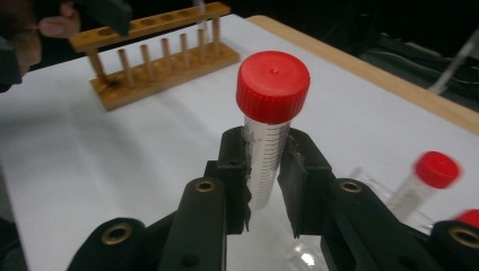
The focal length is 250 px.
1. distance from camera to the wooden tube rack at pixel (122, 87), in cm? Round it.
36 centimeters.
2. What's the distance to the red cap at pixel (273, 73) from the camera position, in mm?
61 millimeters.
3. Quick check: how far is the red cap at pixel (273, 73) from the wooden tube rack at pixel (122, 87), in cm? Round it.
35 centimeters.
